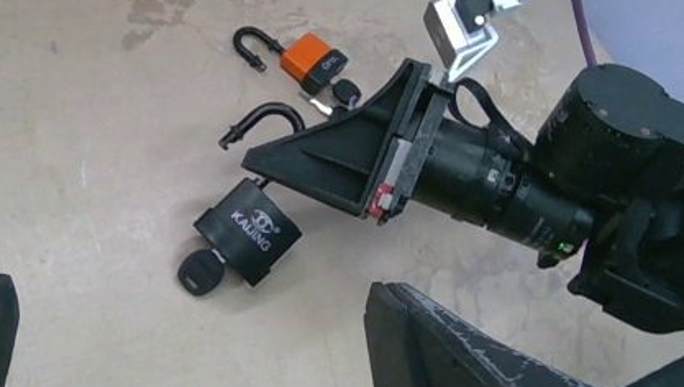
[request] Who's closer to the camera, the spot at pixel column 30, row 332 or the spot at pixel column 460, row 299? Answer in a sentence.
[reply] Measured from the camera, the closer of the spot at pixel column 30, row 332 and the spot at pixel column 460, row 299 is the spot at pixel column 30, row 332.
[request] Who's closer to the camera, the spot at pixel column 401, row 351 or the spot at pixel column 379, row 236? Answer in a sentence.
[reply] Measured from the camera, the closer of the spot at pixel column 401, row 351 and the spot at pixel column 379, row 236 is the spot at pixel column 401, row 351.
[request] Who's closer to the camera, the spot at pixel column 519, row 104 or the spot at pixel column 435, row 171? Answer in a sentence.
[reply] Measured from the camera, the closer of the spot at pixel column 519, row 104 and the spot at pixel column 435, row 171 is the spot at pixel column 435, row 171.
[request] Range to the spot at pixel column 527, row 169? Answer in a sentence.
[reply] From the lens, the spot at pixel column 527, row 169 is about 0.436 m away.
